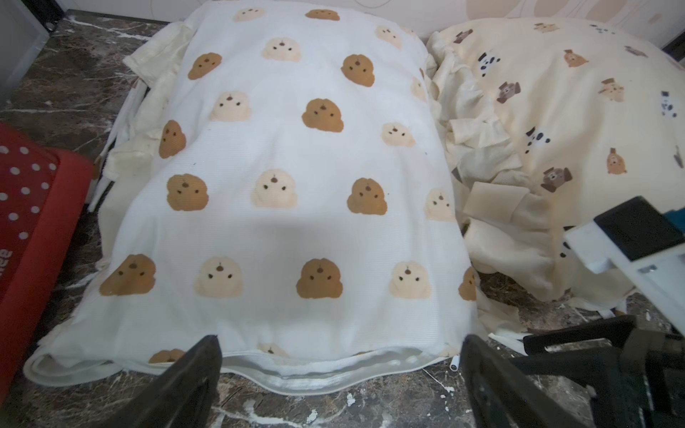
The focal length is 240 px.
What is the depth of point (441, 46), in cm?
41.7
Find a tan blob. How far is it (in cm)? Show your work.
Pixel: (132, 278)
Endpoints: (126, 258), (128, 295)
Apparent size = √((128 − 126)² + (295 − 258)²) = 37 px
True size ≈ 2.9 cm
Distance from the camera = focal length × true size / apparent size = 240 × 2.9 / 37 = 18.8 cm
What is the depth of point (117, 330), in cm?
19.1
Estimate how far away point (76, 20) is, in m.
0.38
